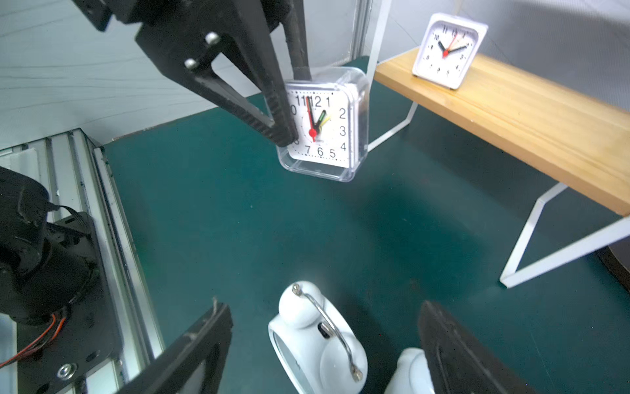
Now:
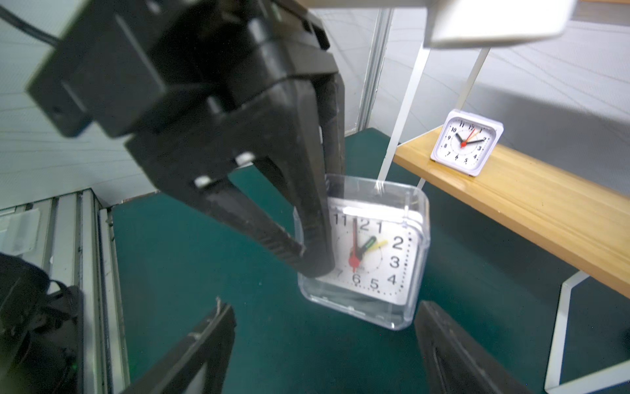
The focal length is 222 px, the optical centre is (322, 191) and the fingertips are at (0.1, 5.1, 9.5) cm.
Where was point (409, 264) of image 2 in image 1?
[352, 130]
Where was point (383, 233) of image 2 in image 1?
[331, 107]
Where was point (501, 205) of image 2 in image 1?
[477, 115]
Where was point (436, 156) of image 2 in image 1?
[418, 70]
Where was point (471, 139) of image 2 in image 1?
[453, 47]
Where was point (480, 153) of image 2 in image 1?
[462, 62]
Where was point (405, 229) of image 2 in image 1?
[345, 100]
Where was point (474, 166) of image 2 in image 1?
[456, 78]
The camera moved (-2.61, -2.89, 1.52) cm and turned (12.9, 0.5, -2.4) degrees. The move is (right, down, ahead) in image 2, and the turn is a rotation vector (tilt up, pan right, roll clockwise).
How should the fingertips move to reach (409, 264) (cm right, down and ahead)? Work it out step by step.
In image 1: (352, 130)
Lens distortion: small, but non-square pixels can throw off triangulation
Estimated depth ≈ 9.6 cm
Right of the camera ≈ 3.8 cm
Down from the camera ≈ 2.9 cm
From the fingertips = (right, down, depth) - fingertips = (3.8, 2.9, 9.6) - (0.1, 5.1, 9.5) = (3.7, -2.2, 0.1) cm
Between the fingers? no
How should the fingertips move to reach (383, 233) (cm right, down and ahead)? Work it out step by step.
In image 1: (331, 107)
Lens distortion: small, but non-square pixels can throw off triangulation
Estimated depth ≈ 9.5 cm
Right of the camera = (x - centre x) × depth / focal length = (383 - 322) × 9.5 / 222 = 2.6 cm
Down from the camera = (y - centre y) × depth / focal length = (233 - 191) × 9.5 / 222 = 1.8 cm
From the fingertips = (right, down, depth) - fingertips = (2.6, 1.8, 9.5) - (0.1, 5.1, 9.5) = (2.5, -3.3, 0.0) cm
Between the fingers? no
